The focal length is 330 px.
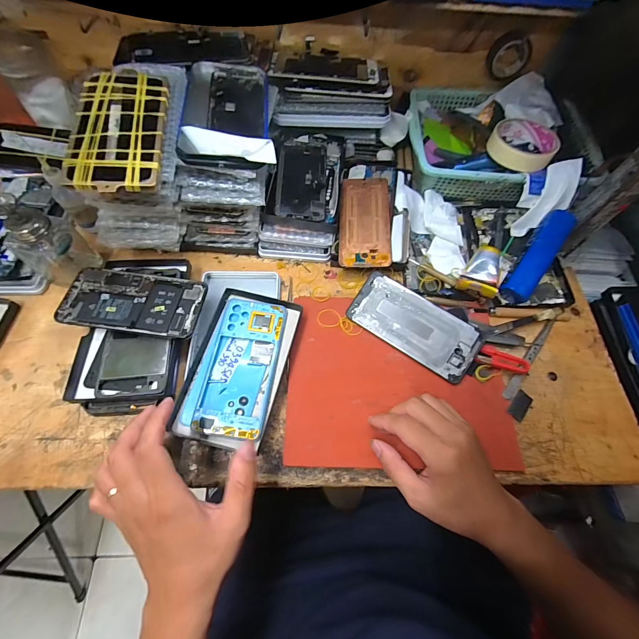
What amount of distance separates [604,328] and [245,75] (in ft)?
1.85

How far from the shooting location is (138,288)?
1.254 feet

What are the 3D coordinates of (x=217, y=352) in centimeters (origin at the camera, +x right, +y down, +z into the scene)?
(-11.6, 3.7, 37.2)

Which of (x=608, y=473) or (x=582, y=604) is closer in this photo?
(x=582, y=604)

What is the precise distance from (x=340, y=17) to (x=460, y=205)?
0.31 m

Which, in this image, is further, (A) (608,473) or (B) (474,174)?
(B) (474,174)

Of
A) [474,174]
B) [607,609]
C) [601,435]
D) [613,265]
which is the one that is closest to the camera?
[607,609]

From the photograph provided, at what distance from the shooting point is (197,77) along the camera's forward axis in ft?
1.31

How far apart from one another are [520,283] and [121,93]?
50.7 centimetres

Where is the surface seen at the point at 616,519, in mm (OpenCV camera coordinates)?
(399, 268, 436)

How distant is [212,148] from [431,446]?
367mm

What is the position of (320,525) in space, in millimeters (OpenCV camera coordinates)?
(2, 331, 524)

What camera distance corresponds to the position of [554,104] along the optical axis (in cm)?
47.8

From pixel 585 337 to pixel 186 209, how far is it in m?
0.53

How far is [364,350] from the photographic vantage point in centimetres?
39.6

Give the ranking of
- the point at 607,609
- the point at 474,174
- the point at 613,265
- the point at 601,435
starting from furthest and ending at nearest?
the point at 613,265, the point at 474,174, the point at 601,435, the point at 607,609

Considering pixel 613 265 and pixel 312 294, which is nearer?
pixel 312 294

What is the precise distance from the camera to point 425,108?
0.50 m

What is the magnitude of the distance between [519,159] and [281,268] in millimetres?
348

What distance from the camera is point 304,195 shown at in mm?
433

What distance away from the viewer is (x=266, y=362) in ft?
1.21

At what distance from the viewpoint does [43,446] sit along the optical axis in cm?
33.7

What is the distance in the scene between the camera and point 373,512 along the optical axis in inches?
22.23
